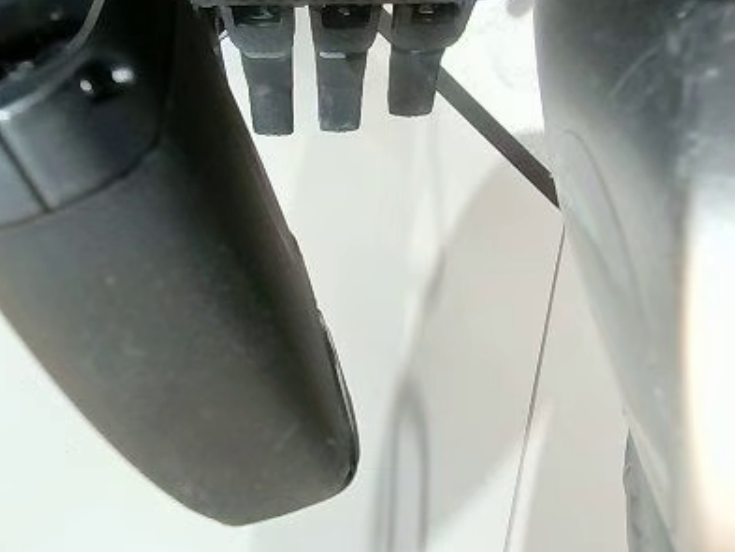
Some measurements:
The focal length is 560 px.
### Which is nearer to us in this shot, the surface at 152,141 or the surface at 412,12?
surface at 152,141

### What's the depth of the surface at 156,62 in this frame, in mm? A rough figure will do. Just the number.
44

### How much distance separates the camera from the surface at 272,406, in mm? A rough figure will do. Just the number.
70

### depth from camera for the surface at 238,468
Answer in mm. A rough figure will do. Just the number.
76

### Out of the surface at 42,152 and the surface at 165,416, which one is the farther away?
surface at 165,416

